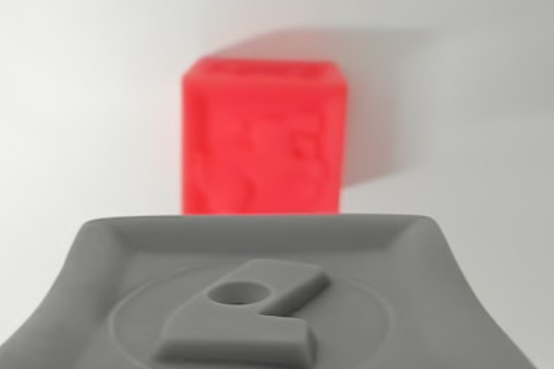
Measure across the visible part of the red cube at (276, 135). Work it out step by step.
Actual size: about 5.3 cm
Opposite edges: (183, 135), (344, 135)
Size in pixels = 344 - 183 = 161 px
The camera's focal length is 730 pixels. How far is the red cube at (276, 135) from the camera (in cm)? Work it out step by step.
Depth = focal length * actual size / size in pixels = 730 * 5.3 / 161 = 24.0 cm
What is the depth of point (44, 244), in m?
0.308
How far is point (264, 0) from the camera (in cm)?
27.8
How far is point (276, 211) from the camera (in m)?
0.248
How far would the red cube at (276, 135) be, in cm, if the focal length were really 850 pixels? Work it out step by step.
Depth = focal length * actual size / size in pixels = 850 * 5.3 / 161 = 28.0 cm
